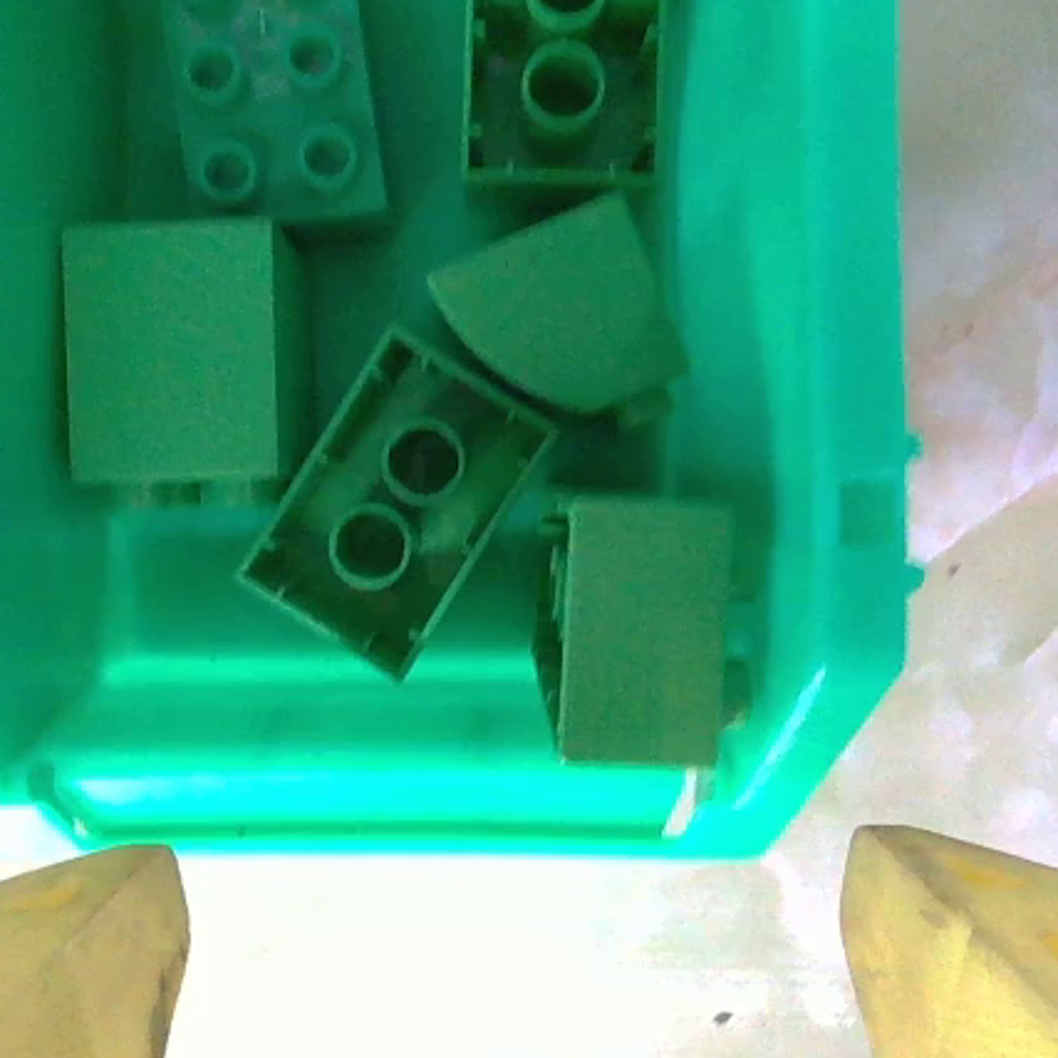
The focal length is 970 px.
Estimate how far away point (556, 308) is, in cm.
14.3
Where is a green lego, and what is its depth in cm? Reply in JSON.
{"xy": [424, 454], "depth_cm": 15.5}
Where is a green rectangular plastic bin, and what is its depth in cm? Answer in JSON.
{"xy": [50, 650], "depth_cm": 14.6}
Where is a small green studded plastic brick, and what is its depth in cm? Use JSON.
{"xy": [182, 310], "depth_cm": 14.4}
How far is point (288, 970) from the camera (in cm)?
18.4
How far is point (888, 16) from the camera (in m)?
0.10
